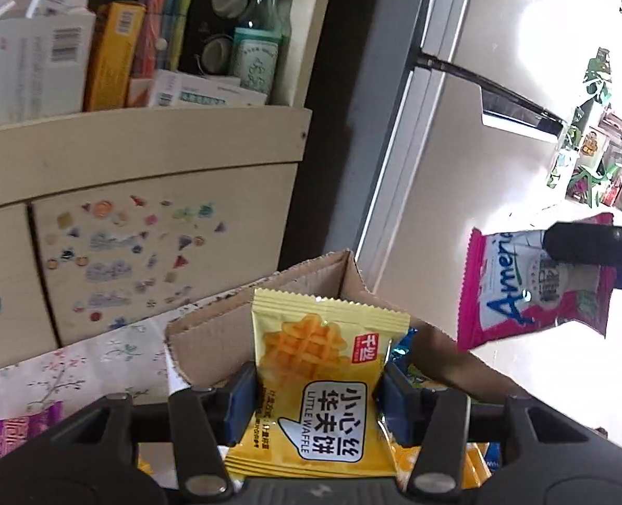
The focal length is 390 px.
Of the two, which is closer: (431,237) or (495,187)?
(431,237)

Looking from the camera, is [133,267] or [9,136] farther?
[133,267]

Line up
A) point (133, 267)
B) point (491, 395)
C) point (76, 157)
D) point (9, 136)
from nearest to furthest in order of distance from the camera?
point (9, 136)
point (76, 157)
point (491, 395)
point (133, 267)

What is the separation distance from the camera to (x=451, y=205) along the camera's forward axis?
45.8cm

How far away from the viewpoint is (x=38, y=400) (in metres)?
0.251

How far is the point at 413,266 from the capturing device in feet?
1.563

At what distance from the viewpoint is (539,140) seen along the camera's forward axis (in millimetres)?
585

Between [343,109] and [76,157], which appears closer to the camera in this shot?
[76,157]

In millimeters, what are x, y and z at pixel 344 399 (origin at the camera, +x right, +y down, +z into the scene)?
(11, 49, 123)

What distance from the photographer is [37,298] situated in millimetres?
271

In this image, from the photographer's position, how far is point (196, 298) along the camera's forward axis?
405 millimetres

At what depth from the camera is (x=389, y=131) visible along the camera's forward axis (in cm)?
40.9

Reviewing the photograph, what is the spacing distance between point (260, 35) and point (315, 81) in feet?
0.441

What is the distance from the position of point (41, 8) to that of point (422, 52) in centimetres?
34.3

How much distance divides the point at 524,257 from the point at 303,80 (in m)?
0.293

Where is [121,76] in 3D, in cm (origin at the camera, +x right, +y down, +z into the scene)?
(-15.3, -14.5, 26.7)

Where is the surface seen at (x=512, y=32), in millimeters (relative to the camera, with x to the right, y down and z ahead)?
(226, -257, 350)

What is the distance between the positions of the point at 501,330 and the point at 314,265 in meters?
0.195

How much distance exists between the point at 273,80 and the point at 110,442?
389 millimetres

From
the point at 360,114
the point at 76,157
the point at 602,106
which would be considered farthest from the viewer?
the point at 602,106

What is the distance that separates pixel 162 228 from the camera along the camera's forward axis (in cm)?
33.4

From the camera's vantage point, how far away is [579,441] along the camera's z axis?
0.205ft

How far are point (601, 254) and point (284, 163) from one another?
31.8 centimetres
